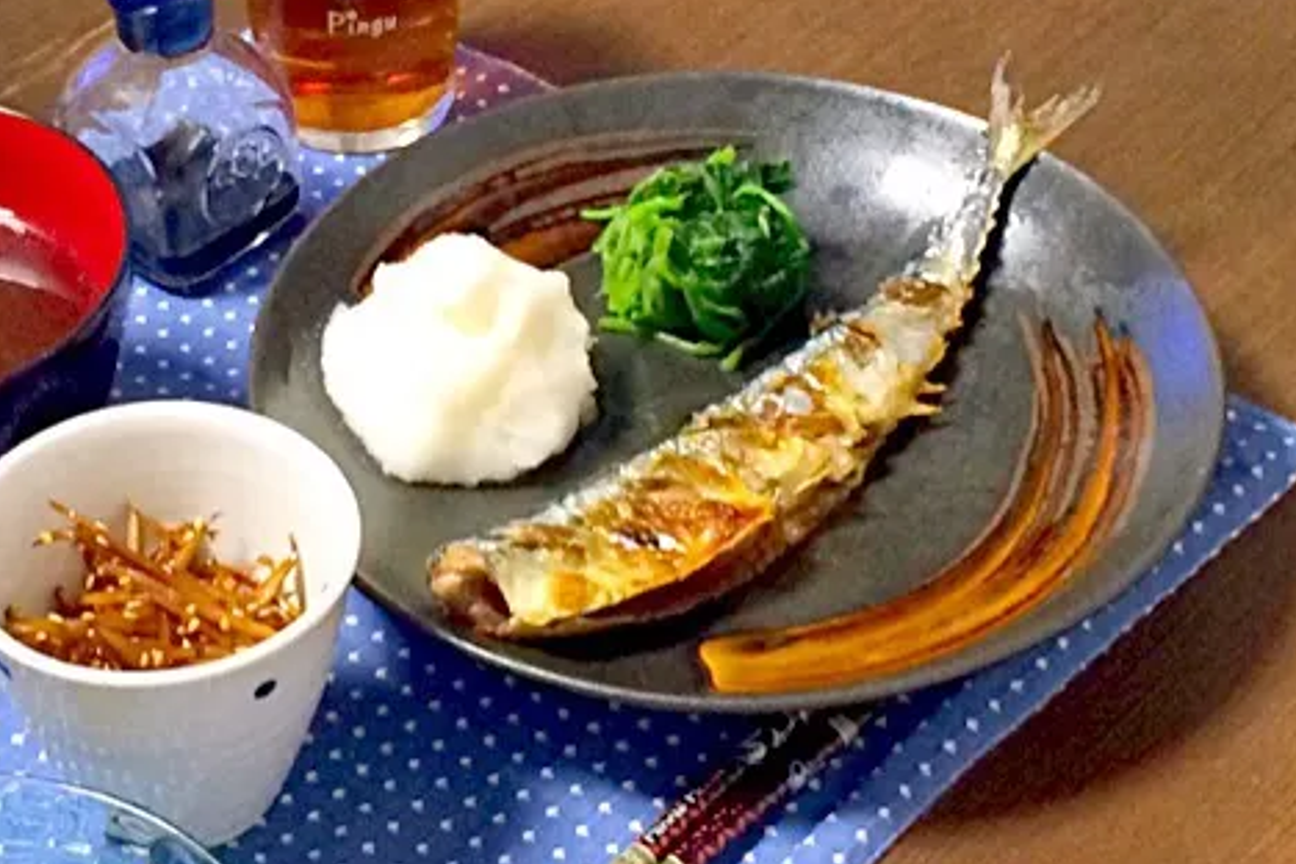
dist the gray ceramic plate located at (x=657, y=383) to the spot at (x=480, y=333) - 2 inches
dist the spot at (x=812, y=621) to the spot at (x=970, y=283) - 4 inches
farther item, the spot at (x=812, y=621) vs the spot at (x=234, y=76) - the spot at (x=234, y=76)
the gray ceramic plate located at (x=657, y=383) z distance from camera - 36 inches
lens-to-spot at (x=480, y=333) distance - 35 inches
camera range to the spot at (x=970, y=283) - 36 inches
